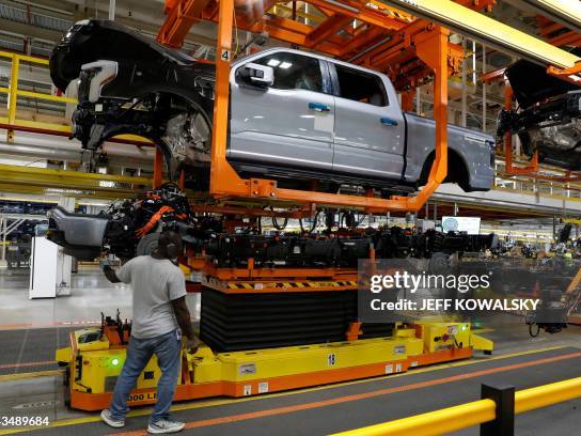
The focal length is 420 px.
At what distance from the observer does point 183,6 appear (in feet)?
14.6

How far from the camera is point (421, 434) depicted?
1.11 metres

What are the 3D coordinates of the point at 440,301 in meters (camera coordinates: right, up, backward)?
(2.54, -1.42, -7.05)

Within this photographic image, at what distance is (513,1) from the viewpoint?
3.14 metres

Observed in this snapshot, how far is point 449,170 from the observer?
5.69m

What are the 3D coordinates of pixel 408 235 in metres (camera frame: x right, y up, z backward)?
(1.62, -0.24, -5.73)

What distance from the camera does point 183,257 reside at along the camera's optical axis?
4.98 metres

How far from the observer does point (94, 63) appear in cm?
394

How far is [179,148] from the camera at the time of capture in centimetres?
478

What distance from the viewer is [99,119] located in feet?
14.4

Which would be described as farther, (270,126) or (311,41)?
(311,41)

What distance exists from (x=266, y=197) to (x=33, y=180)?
334cm

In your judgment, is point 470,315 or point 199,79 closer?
point 199,79

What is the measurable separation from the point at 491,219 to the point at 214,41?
10.9 metres

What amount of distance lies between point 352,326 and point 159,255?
240 cm

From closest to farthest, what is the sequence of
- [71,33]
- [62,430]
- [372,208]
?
[62,430] → [71,33] → [372,208]

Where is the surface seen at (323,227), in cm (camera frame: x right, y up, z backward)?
(92, -25, -1176)

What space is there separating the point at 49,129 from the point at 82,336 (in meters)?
2.52

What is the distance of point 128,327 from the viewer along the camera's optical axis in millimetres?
4194

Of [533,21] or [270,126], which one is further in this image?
[533,21]

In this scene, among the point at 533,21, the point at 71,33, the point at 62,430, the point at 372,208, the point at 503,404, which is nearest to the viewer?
the point at 503,404

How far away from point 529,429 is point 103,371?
3.69 m

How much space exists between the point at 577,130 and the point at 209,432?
8.79 m
